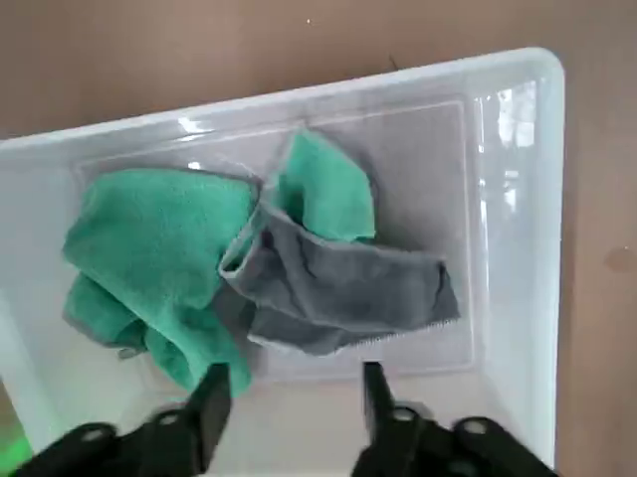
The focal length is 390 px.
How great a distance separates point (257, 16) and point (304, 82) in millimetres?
52

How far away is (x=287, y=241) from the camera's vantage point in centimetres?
25.5

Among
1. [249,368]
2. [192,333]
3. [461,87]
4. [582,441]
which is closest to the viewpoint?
[461,87]

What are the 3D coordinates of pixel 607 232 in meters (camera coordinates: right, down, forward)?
(0.212, -0.006, 0.282)

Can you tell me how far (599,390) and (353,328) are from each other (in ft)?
0.780

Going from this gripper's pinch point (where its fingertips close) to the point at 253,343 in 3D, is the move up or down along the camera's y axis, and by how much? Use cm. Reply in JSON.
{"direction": "down", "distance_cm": 3.2}

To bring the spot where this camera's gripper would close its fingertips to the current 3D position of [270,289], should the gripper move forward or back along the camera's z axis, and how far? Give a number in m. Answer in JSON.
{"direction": "forward", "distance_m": 0.110}

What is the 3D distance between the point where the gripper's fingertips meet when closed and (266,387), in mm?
191

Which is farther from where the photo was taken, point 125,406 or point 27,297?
point 125,406

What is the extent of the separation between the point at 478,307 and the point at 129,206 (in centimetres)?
26.8

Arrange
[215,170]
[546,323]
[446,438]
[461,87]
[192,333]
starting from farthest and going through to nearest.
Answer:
[215,170], [192,333], [461,87], [546,323], [446,438]

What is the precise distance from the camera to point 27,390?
245 millimetres

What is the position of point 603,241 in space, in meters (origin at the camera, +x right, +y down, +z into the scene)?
(0.211, 0.001, 0.285)

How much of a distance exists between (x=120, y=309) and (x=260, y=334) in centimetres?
9.5

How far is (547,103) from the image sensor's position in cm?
16.6

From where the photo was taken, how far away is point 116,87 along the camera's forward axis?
276 mm

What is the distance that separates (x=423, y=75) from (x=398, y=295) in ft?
0.476

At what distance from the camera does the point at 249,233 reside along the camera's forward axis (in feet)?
0.859

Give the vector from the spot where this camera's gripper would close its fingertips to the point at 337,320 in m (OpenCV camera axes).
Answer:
(0.021, -0.001, 0.102)

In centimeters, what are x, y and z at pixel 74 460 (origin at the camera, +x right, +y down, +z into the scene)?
(-5.8, 5.2, 9.0)

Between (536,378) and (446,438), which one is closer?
(446,438)

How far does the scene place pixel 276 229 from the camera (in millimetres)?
254

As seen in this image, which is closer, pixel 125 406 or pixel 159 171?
pixel 159 171

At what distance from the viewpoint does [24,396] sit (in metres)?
0.245

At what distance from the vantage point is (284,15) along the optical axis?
0.825 feet

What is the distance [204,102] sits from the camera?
0.273 metres

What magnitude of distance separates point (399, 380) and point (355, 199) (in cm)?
17.0
